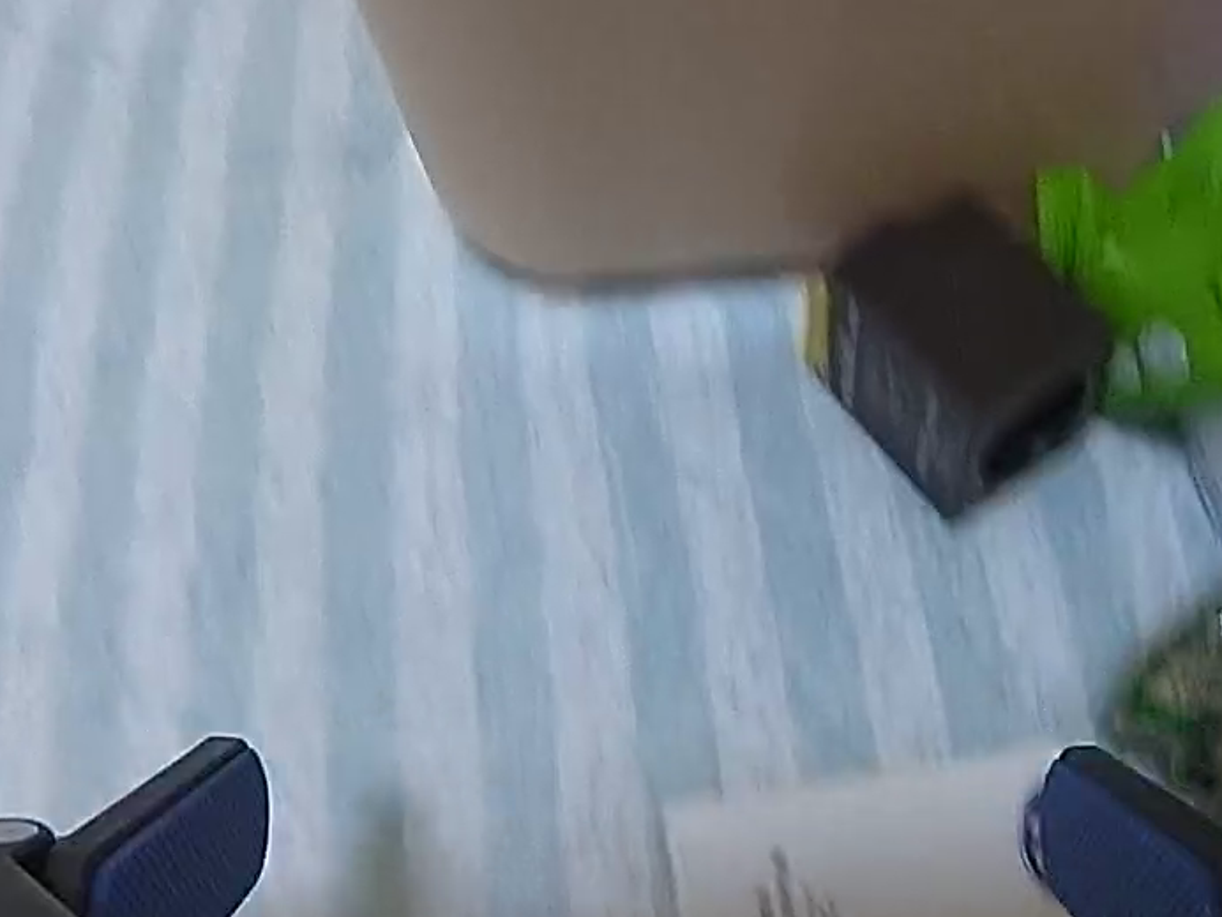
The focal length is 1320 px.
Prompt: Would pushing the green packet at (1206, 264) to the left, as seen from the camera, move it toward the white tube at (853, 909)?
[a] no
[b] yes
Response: b

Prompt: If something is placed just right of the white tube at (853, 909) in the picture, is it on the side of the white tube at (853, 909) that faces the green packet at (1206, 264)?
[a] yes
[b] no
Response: a

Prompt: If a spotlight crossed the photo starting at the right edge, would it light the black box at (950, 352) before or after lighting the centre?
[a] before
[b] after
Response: a

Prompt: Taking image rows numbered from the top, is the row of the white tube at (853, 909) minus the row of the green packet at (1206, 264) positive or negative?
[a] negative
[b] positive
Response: b

